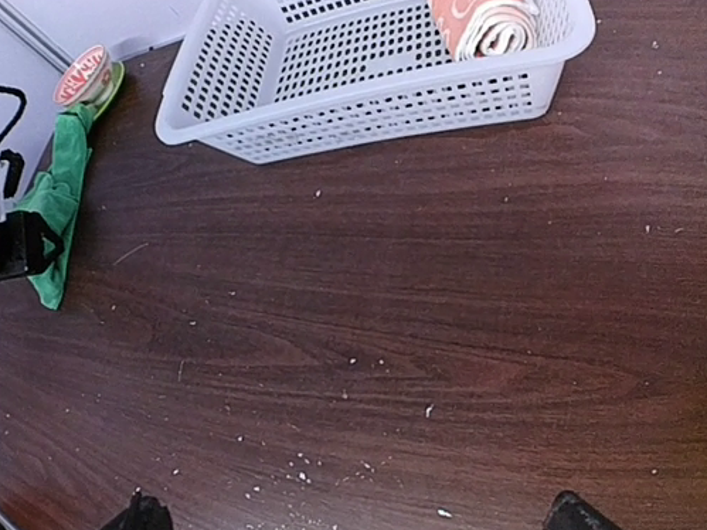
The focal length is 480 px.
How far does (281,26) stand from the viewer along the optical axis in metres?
0.506

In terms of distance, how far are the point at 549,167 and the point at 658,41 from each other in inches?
7.00

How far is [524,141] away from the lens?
1.159ft

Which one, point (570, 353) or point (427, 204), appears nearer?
point (570, 353)

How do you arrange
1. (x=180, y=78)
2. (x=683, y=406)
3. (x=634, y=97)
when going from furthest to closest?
1. (x=180, y=78)
2. (x=634, y=97)
3. (x=683, y=406)

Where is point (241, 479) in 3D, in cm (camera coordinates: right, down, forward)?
(-8.5, 16.3, 33.4)

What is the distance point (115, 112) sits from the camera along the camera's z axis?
2.069 feet

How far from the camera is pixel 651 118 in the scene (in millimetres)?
316

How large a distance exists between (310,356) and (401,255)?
0.101 meters

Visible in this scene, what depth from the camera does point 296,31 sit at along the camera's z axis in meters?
0.510

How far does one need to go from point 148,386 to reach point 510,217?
1.122ft

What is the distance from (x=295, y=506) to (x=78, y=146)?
56.4cm

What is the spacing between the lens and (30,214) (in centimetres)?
42.4

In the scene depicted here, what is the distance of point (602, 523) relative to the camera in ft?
0.233

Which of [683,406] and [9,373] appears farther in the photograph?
[9,373]

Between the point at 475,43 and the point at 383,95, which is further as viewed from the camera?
the point at 475,43

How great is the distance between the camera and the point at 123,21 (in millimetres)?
653

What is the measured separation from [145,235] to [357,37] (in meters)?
0.310

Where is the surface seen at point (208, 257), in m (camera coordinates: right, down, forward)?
(-0.134, -0.007, 0.433)

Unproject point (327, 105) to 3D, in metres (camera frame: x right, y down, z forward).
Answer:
(-0.017, -0.107, 0.312)

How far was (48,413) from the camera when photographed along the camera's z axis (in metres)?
0.448

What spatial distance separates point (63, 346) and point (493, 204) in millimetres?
477

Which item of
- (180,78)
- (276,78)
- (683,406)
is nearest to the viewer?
(683,406)
